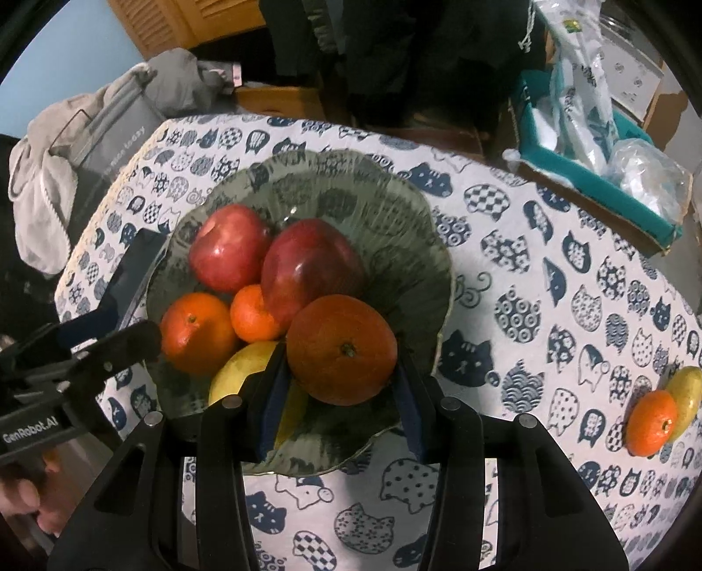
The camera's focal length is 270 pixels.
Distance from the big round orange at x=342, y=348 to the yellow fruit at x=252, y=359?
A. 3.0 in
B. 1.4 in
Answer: A. 3.0 in
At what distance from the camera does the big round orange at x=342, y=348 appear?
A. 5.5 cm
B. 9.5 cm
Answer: B. 9.5 cm
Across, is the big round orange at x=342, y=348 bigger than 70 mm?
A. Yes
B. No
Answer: B. No
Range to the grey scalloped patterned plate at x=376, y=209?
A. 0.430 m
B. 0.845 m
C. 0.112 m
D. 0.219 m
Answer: D. 0.219 m
